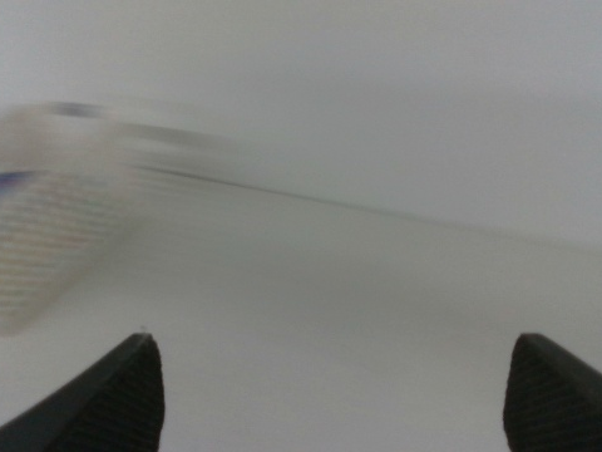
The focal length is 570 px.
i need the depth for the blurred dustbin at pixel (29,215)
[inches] 23.1
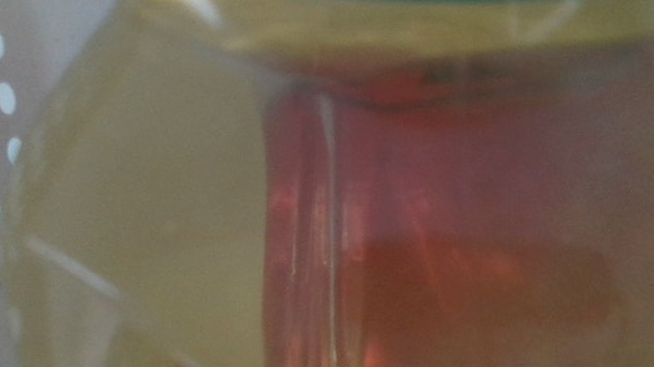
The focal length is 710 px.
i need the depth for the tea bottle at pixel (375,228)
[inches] 7.2
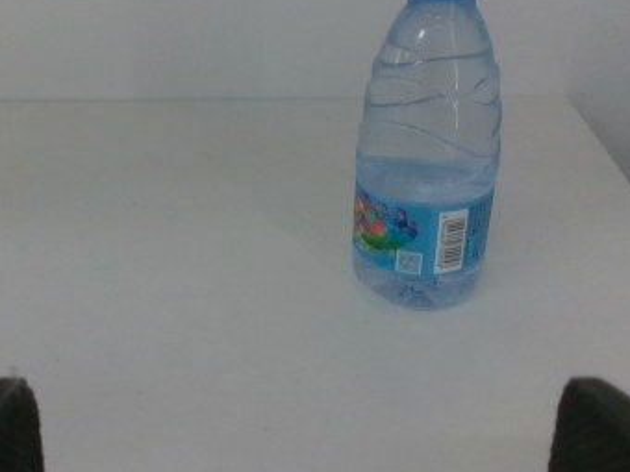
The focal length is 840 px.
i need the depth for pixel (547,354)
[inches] 15.3
